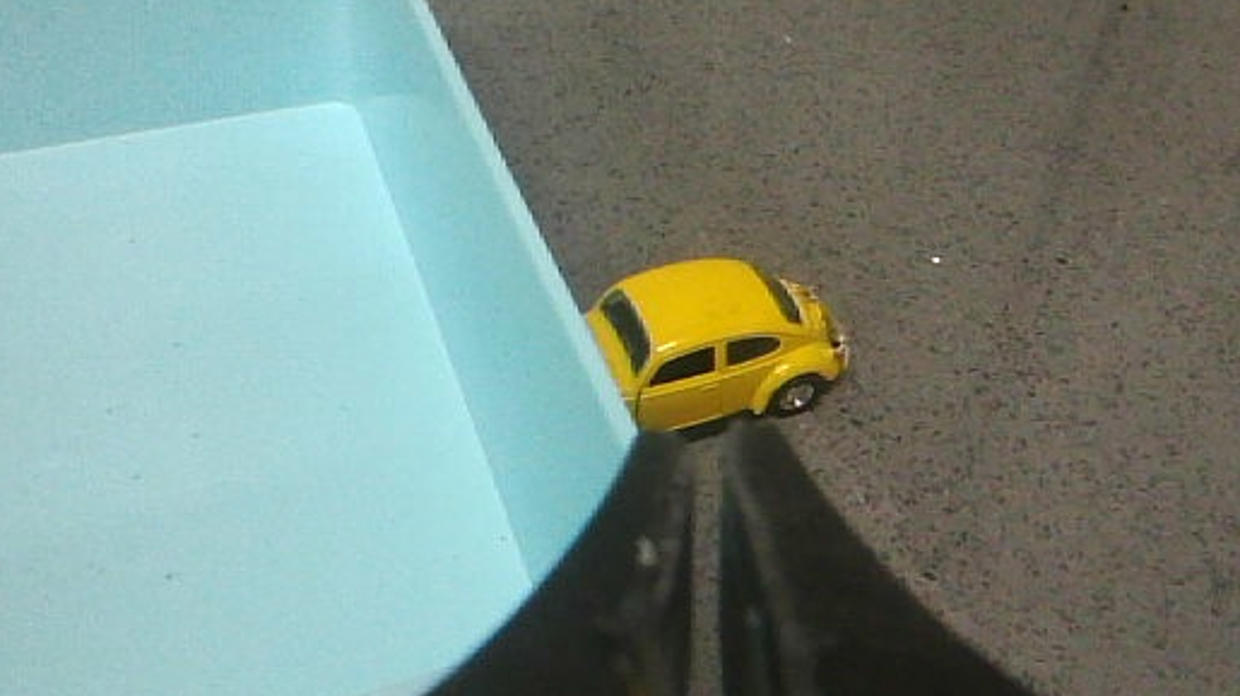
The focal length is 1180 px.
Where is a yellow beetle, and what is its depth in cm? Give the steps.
Pixel: (706, 340)
Edges: (706, 258), (727, 415)
Span in the image = sqrt((727 - 706)^2 + (415 - 258)^2) = 158 px
Actual span: about 4.9 cm
Distance from the camera = focal length * actual span / span in the image = 1180 * 4.9 / 158 = 36.6 cm
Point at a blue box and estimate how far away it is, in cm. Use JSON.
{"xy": [278, 413], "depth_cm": 35.4}
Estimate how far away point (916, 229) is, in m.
0.449
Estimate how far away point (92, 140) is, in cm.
43.8
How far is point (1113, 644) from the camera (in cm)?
32.0
